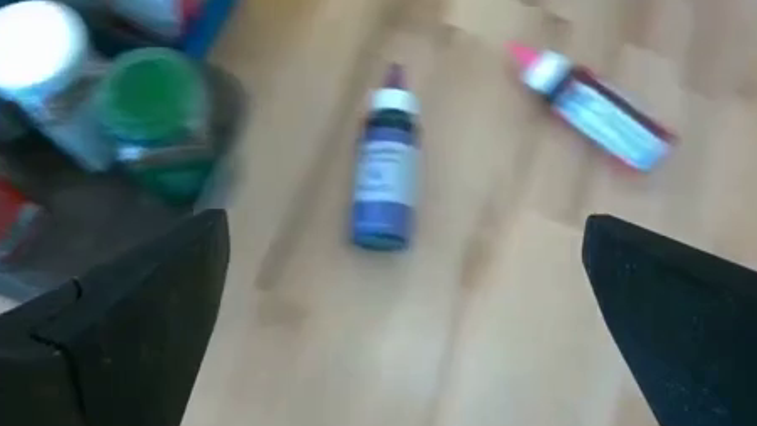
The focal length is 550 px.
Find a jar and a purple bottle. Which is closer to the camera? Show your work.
Jar: pixel (31, 59), depth ≈ 23.6 cm
Purple bottle: pixel (386, 174), depth ≈ 31.6 cm
Compare the depths: 23.6 < 31.6
Closer to the camera: jar
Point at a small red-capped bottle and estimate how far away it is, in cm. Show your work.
Position in the image: (581, 98)
Edge pixels: (510, 45), (661, 159)
Size in pixels = √((661 − 510)² + (159 − 45)²) = 189 px
Actual size ≈ 12.1 cm
Depth = focal length × actual size / size in pixels = 550 × 12.1 / 189 = 35.2 cm
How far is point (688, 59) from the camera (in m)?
0.41
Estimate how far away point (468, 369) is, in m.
0.31
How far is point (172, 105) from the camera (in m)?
0.24
